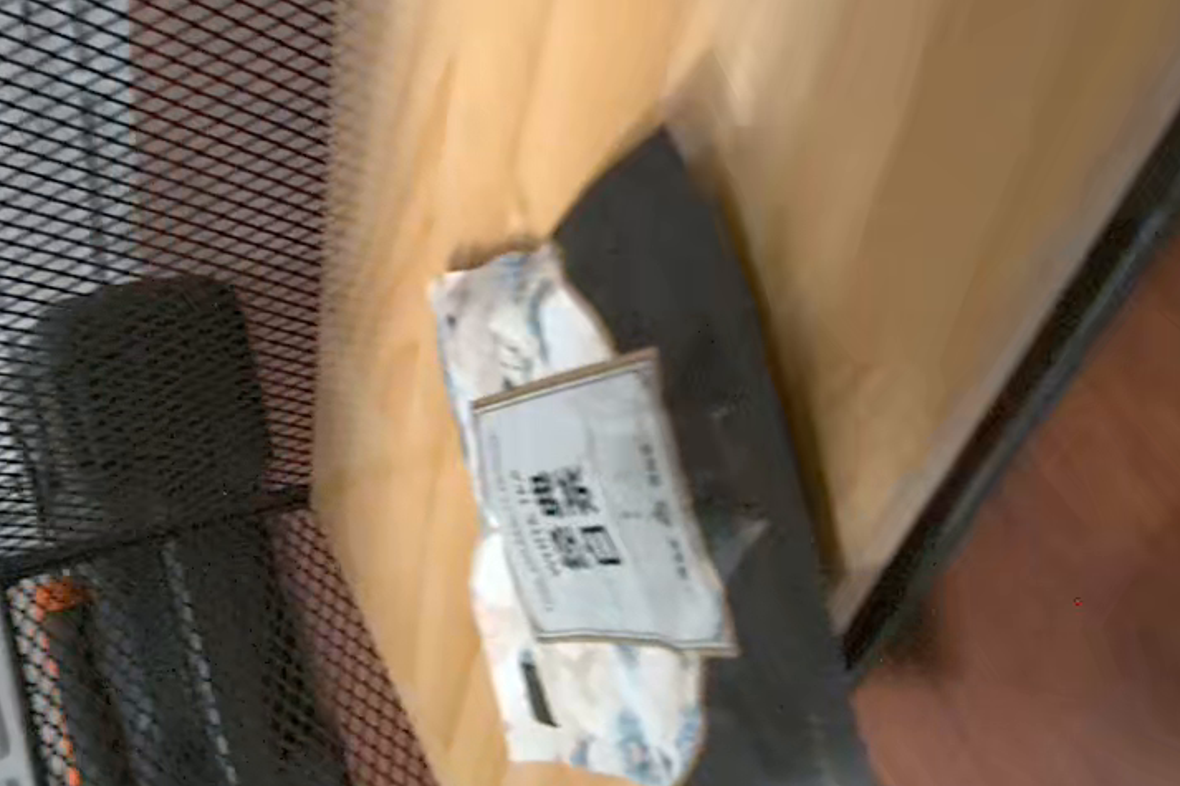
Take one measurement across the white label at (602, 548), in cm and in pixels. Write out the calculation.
Real size ≈ 3.8 cm
Edge pixels: (554, 378), (629, 641)
Apparent size = √((629 − 554)² + (641 − 378)²) = 273 px
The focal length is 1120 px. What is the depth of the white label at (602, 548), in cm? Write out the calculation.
Distance from the camera = focal length × real size ÷ apparent size = 1120 × 3.8 ÷ 273 = 15.6 cm
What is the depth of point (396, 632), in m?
0.278
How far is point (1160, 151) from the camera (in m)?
0.096
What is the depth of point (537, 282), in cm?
16.4
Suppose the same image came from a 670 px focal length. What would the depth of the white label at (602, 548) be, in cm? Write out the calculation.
Distance from the camera = focal length × real size ÷ apparent size = 670 × 3.8 ÷ 273 = 9.3 cm
